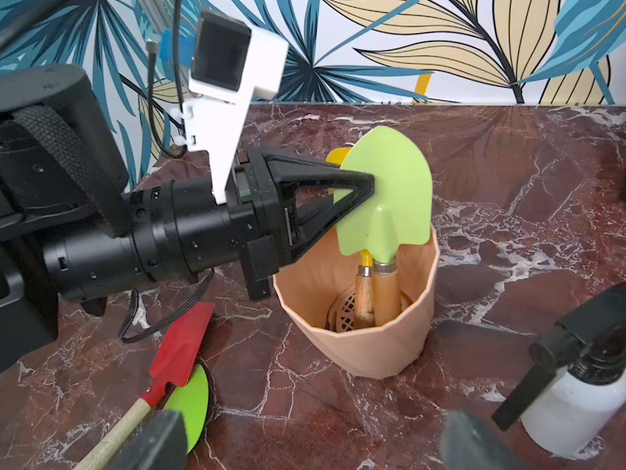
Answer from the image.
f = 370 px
Input: Measure the sideways offset of the green spade seen at [393, 192] from the jaws.
Output: For the green spade seen at [393, 192]: 6.5 centimeters right.
Input: How much more forward travel do the fingers need to be level with the green spade seen at [393, 192]?
Output: 21.9 centimeters forward.
Input: Measured only along the gripper's pointing direction, how far away from the fingertips is the peach pot seen at [363, 339]?
Output: Looks like 13.7 centimeters.
Input: Please report the left/right offset of the white spray bottle seen at [575, 402] from the gripper.
Output: Roughly 15.5 centimeters right.
Input: is the peach pot seen at [363, 339] left of the jaws
Yes or no?
Output: No
